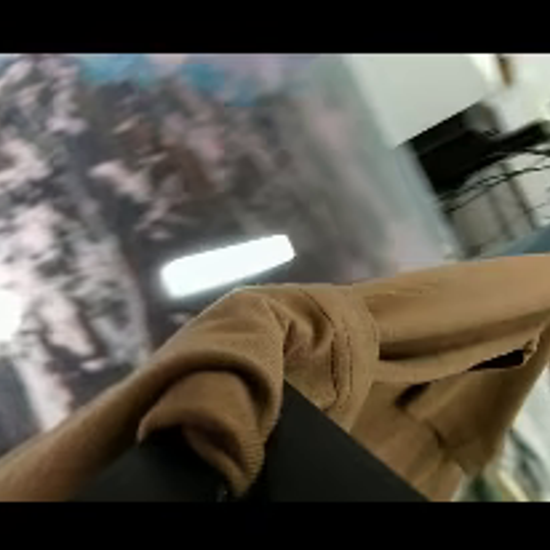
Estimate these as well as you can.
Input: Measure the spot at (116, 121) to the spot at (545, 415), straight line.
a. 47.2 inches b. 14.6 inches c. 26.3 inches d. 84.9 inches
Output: c
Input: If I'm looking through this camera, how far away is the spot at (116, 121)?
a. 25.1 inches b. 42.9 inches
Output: a
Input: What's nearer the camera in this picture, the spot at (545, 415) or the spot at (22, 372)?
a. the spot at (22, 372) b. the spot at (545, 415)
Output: a
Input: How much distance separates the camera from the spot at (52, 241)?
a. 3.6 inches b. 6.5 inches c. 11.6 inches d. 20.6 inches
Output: d
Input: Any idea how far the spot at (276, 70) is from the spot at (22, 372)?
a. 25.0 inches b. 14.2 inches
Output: a
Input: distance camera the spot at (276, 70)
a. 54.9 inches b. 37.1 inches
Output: b
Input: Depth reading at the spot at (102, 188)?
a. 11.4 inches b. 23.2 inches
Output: b
